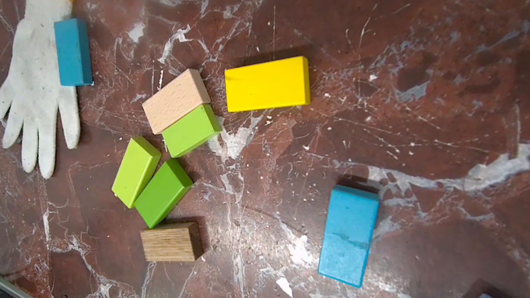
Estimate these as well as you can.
[request] How wide must the gripper open to fit around the green block at pixel (171, 183)?
1) 1.5cm 2) 3.2cm 3) 0.7cm
[reply] 2
[request] I'm curious how long the yellow block at pixel (271, 84) is.
1) 13.0cm 2) 6.2cm
[reply] 2
[request] Is the green block at pixel (171, 183) farther from the camera than the yellow block at pixel (271, 84), or is it the other way around?
1) the green block 2) the yellow block
[reply] 1
[request] How far apart, point to point, are the green block at pixel (171, 183) and the yellow block at pixel (271, 84)?
1) 12.0cm 2) 55.8cm 3) 25.9cm 4) 5.6cm
[reply] 1
